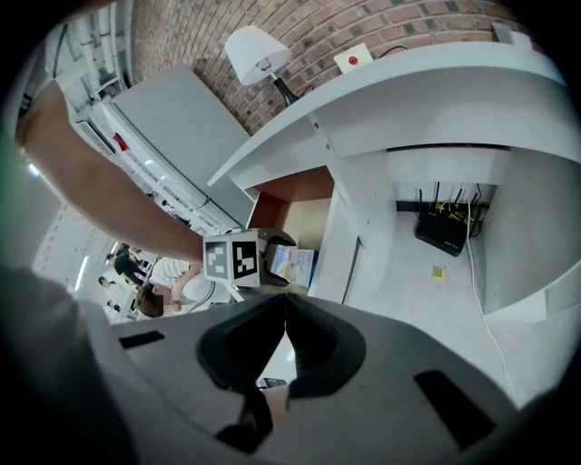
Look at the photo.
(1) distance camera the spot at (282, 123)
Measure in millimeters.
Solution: 101 mm.
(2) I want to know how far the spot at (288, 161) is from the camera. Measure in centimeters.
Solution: The spot at (288, 161) sits about 22.0 cm away.
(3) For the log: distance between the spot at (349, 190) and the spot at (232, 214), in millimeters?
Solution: Looks like 706 mm.
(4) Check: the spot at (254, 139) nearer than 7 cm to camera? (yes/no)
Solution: no
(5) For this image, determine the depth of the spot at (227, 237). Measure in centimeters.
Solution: I'd estimate 16.1 cm.
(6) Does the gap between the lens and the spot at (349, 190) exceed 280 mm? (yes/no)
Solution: no
